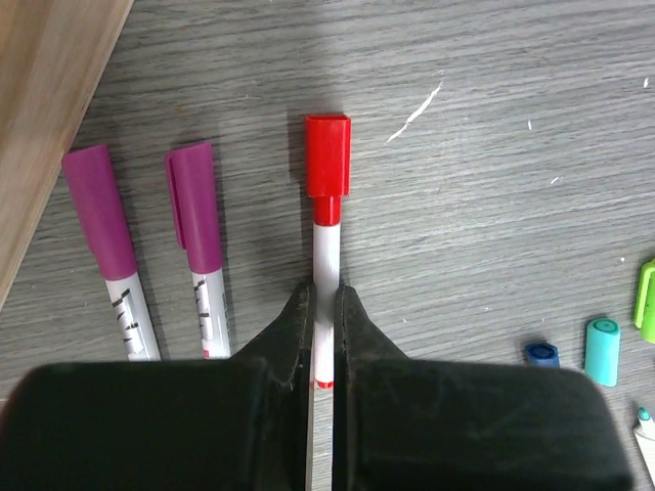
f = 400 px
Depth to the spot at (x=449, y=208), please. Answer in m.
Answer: 0.146
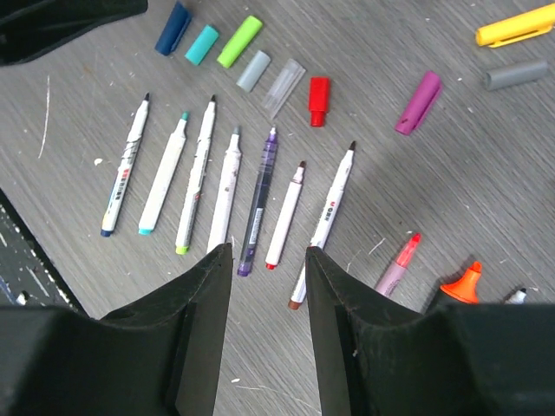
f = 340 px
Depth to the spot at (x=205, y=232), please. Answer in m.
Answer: 0.290
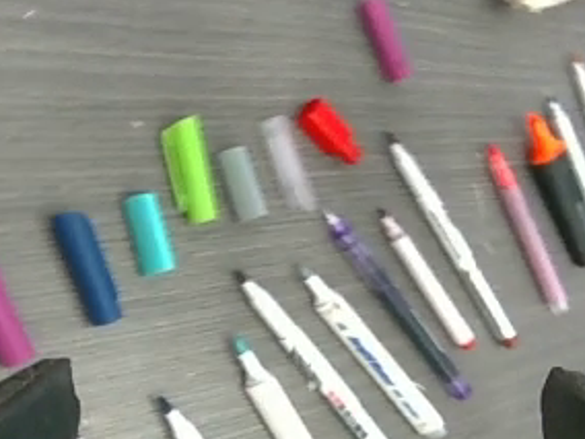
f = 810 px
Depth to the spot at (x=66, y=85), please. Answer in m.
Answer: 0.304
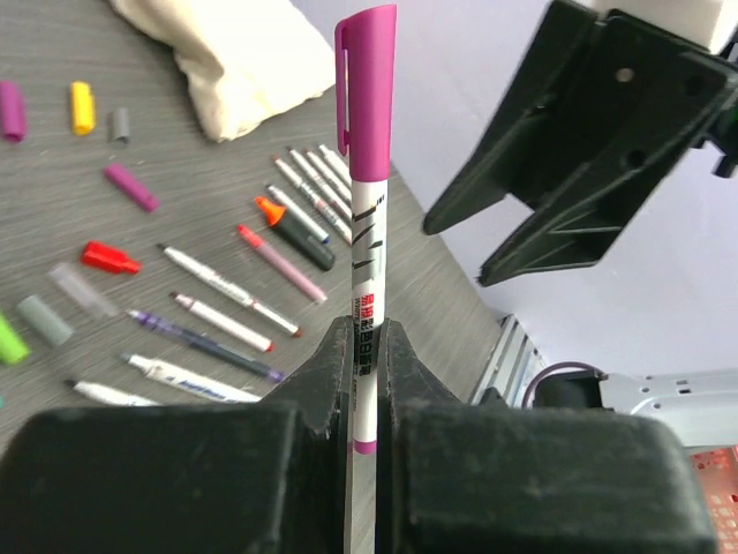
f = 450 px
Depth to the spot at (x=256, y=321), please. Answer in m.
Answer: 0.368
